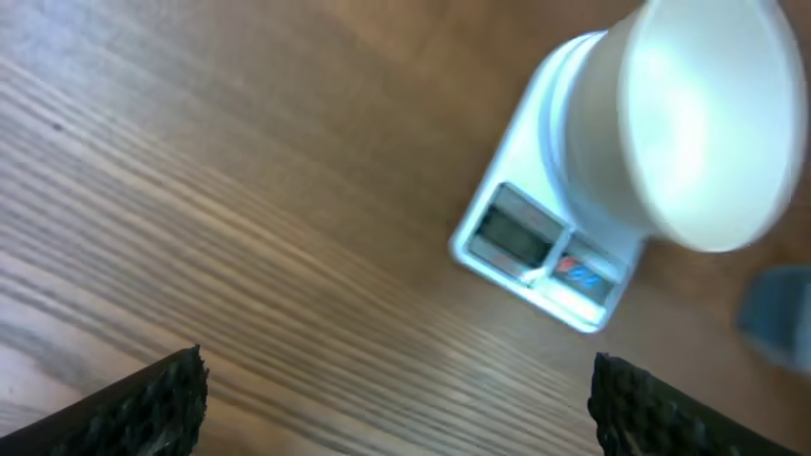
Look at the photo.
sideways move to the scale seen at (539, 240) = 96 millimeters right.
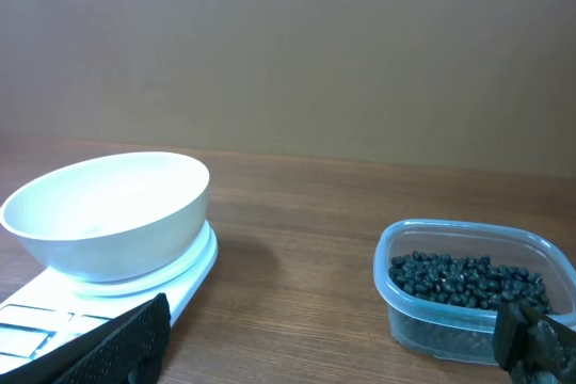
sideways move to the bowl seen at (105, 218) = 256 millimeters left.
